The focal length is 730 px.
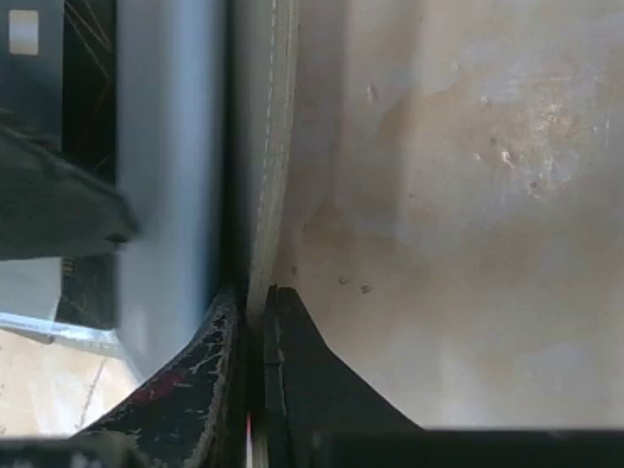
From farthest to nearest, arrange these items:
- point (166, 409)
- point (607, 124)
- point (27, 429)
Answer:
1. point (27, 429)
2. point (607, 124)
3. point (166, 409)

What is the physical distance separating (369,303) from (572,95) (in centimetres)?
6.0

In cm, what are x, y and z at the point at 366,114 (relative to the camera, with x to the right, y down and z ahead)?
(1.1, -2.5, 15.4)

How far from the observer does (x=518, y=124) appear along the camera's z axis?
0.139 meters

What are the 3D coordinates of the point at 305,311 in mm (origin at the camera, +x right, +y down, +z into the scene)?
(-1, 13, 126)

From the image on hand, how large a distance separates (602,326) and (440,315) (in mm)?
31

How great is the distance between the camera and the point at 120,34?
16.7cm

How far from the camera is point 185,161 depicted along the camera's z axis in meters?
0.137

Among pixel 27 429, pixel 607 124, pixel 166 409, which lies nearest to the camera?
pixel 166 409

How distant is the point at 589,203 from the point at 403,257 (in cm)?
3.9

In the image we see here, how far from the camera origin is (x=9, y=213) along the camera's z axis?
154 millimetres

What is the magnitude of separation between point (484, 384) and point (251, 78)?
0.077 meters

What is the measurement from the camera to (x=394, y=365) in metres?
0.161

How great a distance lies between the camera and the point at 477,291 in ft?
0.488

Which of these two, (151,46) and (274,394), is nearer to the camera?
(274,394)

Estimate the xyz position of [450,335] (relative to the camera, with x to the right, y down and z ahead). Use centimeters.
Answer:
(2.8, 2.1, 15.3)

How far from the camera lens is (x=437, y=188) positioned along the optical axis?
0.149 meters

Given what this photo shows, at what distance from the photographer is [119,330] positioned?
18.1 cm

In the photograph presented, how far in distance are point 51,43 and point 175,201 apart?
0.215ft

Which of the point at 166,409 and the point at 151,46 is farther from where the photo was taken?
the point at 151,46

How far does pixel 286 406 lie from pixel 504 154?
77mm

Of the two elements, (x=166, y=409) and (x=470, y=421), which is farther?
(x=470, y=421)

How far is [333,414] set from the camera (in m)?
0.083
